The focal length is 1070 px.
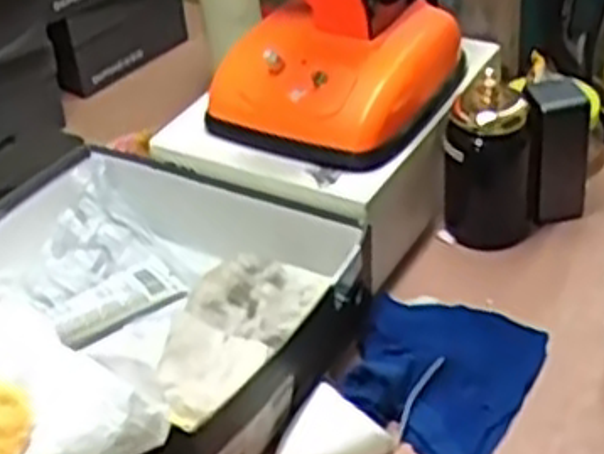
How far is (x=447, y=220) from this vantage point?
974 millimetres

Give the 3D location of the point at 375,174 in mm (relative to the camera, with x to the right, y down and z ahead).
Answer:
(62, -44, 899)

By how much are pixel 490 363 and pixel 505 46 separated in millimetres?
370

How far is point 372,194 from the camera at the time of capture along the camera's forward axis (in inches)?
35.40

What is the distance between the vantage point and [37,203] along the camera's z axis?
94.0 centimetres

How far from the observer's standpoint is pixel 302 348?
83.5 centimetres

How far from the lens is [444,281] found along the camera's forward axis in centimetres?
93.4

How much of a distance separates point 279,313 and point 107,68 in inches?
19.45

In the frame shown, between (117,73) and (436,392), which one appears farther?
(117,73)

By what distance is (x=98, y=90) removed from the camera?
1.244m

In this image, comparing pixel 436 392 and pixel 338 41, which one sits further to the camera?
pixel 338 41

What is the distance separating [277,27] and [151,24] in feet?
1.223

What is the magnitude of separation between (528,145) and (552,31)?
18.2 centimetres

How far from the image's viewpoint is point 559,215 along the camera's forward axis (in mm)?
995

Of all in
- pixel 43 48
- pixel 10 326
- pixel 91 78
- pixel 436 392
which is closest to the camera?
pixel 10 326

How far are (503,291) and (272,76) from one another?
269mm

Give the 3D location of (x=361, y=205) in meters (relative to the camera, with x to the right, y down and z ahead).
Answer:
(0.049, -0.018, 0.870)

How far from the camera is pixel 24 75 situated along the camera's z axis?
110.6cm

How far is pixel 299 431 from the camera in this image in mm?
797

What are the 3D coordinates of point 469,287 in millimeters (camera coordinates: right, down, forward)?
(144, 52, 923)

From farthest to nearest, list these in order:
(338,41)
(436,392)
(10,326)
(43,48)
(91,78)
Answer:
1. (91,78)
2. (43,48)
3. (338,41)
4. (436,392)
5. (10,326)

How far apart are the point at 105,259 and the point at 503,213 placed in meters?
0.360

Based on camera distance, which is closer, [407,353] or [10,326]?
[10,326]
